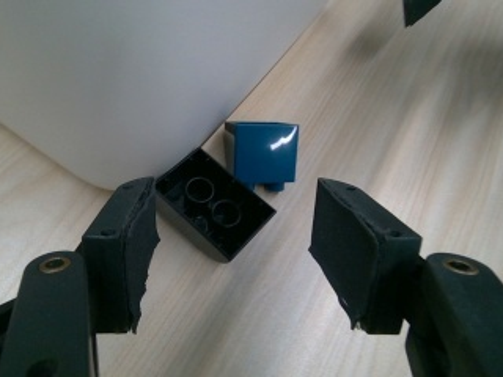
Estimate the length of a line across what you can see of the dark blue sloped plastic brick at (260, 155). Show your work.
True size ≈ 3.1 cm
Edges: (260, 121), (260, 184)
Apparent size = 184 − 121 = 63 px
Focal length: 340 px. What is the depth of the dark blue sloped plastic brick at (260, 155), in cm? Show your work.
Depth = focal length × true size / apparent size = 340 × 3.1 / 63 = 16.7 cm
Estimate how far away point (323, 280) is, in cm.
16.2
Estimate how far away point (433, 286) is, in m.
0.065
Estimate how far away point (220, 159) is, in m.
0.190
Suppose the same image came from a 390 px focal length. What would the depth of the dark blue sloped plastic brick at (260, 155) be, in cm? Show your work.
Depth = focal length × true size / apparent size = 390 × 3.1 / 63 = 19.2 cm
